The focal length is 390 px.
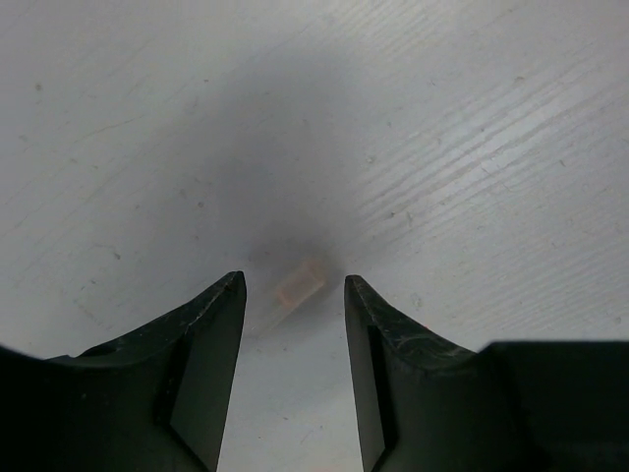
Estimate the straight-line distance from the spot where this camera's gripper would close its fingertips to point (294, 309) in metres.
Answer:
0.022

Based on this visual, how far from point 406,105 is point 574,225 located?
0.083m

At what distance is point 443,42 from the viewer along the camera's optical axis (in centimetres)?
12.7

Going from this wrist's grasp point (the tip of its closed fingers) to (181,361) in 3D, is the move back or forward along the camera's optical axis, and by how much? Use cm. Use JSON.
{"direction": "back", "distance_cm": 6.8}

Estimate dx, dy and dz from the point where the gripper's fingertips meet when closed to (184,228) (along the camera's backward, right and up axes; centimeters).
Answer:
(-0.4, -4.3, 2.1)

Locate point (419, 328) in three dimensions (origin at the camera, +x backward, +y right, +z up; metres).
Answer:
(-0.092, 0.027, -0.021)

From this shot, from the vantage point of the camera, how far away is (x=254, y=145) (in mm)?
141

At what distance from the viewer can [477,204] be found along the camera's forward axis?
148 millimetres

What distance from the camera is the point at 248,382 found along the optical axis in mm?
182

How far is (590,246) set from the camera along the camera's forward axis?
154mm

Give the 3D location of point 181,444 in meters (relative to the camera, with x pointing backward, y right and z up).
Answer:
(-0.081, -0.027, -0.044)

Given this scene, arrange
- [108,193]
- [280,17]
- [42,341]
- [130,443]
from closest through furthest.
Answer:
[130,443] → [280,17] → [108,193] → [42,341]

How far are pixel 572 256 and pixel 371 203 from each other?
3.40 inches

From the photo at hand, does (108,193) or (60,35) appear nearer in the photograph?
(60,35)

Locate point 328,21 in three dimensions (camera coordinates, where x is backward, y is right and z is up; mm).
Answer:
(-125, 7, 72)

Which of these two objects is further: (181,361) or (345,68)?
(345,68)

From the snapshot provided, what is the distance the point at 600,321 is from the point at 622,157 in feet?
0.235

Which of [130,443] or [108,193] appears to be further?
[108,193]

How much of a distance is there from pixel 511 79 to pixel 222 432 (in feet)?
0.494

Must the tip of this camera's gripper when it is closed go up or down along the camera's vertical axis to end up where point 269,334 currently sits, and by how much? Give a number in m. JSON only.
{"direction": "down", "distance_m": 0.025}

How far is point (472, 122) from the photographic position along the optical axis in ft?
0.448

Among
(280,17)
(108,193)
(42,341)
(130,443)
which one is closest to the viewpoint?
(130,443)

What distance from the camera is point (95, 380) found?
0.049m

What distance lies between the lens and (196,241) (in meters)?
0.155

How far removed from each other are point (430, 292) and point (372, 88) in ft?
0.280

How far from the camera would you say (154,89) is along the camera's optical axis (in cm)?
13.4

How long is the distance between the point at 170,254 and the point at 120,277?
2.5 centimetres
